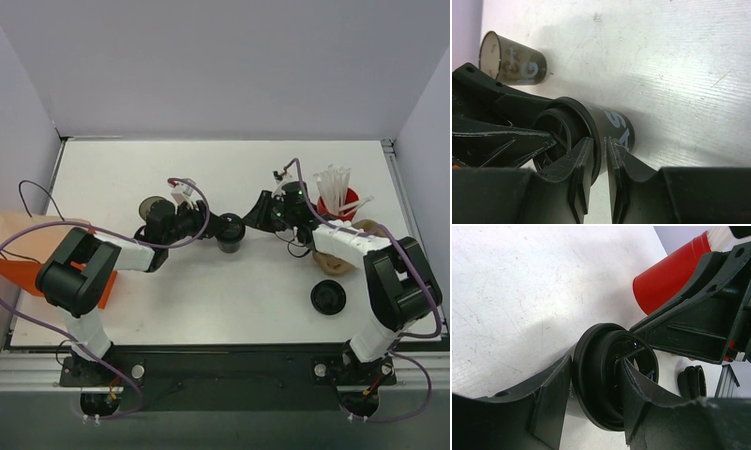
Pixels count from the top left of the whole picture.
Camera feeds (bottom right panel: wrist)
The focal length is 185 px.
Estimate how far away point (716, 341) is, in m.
0.159
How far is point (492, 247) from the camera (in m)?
0.209
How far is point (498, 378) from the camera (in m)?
0.179
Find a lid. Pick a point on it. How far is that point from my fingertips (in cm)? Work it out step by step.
Where the fingertips would meet: pixel (594, 361), depth ≈ 14.9 cm
Lid: pixel (592, 361), depth ≈ 13.2 cm
Ahead = object depth - fingertip depth = 13.2 - 14.9 = -1.7 cm
Right of the fingertips ≈ -0.1 cm
Down from the fingertips ≈ -0.2 cm
Total distance = sqrt(ahead^2 + right^2 + down^2) = sqrt((-1.7)^2 + (-0.1)^2 + (-0.2)^2) = 1.7 cm
